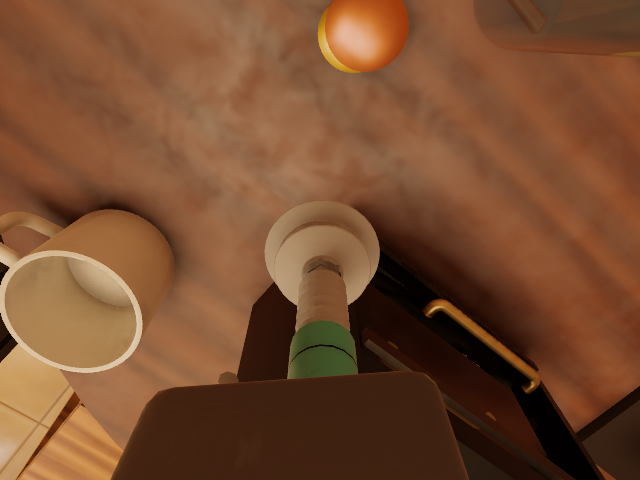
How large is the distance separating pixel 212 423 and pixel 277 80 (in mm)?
347

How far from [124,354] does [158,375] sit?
0.131 metres

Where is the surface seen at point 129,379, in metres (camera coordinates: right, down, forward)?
(-0.187, 0.137, 0.478)

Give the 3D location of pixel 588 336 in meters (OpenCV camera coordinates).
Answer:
(0.248, 0.089, 0.451)

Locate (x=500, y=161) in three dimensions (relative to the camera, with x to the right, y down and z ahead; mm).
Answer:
(143, -62, 385)

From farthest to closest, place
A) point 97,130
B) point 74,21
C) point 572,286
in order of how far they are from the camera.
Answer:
point 572,286
point 97,130
point 74,21

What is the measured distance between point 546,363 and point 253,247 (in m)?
0.298

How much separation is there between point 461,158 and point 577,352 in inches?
8.93

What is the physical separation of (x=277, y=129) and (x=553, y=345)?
32.1 centimetres

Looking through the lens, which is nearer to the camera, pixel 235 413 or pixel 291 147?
pixel 235 413

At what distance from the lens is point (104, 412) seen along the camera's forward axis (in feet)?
1.626

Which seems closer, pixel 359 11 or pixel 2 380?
pixel 359 11

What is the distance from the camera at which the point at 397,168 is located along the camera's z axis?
389mm

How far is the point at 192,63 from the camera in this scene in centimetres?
36.1

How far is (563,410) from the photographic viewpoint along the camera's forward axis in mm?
489

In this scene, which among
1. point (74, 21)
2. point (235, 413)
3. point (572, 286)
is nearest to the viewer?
point (235, 413)

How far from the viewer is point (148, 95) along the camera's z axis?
1.215ft

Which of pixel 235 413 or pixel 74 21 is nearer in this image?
pixel 235 413

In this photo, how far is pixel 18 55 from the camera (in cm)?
36.1

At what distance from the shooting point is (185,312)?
446 mm

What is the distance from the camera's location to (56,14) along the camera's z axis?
13.77 inches

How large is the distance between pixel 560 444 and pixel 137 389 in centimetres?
37.9

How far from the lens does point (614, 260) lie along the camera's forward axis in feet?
1.371
